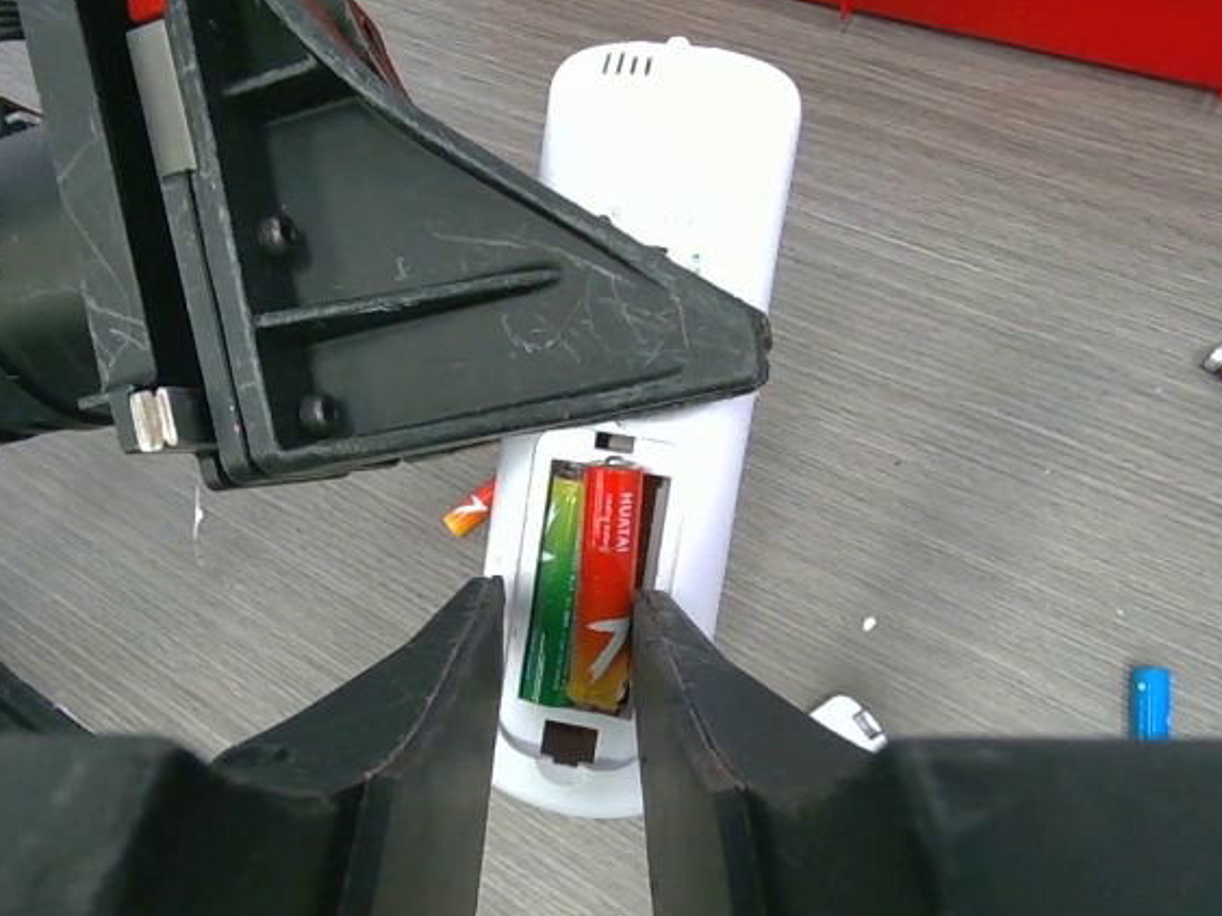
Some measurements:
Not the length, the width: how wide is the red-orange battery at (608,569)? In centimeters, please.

~1 centimeter

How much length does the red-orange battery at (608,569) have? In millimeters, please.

~43 millimeters

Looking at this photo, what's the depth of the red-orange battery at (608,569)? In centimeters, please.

~15 centimeters

